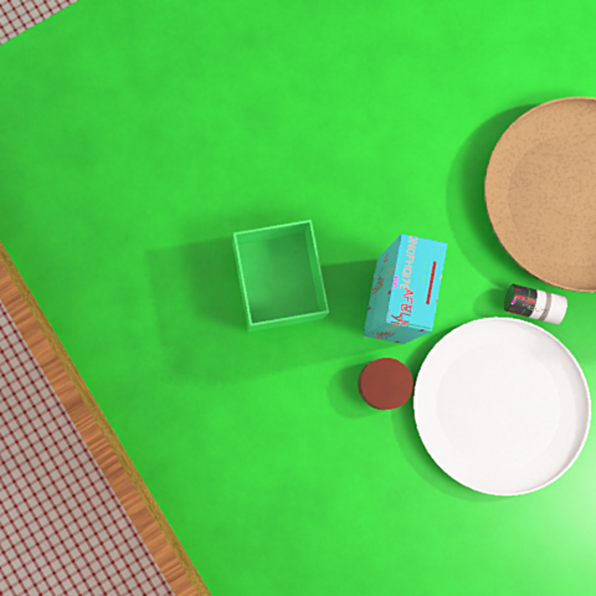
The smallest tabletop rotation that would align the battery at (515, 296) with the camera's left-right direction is 14 degrees.
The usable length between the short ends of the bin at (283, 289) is 0.101 metres.
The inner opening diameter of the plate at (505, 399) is 0.196 metres.
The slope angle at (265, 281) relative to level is 0 degrees.
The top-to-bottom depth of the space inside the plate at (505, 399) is 0.015 metres.
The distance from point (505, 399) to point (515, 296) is 0.119 metres.
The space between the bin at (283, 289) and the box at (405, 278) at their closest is 0.050 metres.
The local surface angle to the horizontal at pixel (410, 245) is 0 degrees.
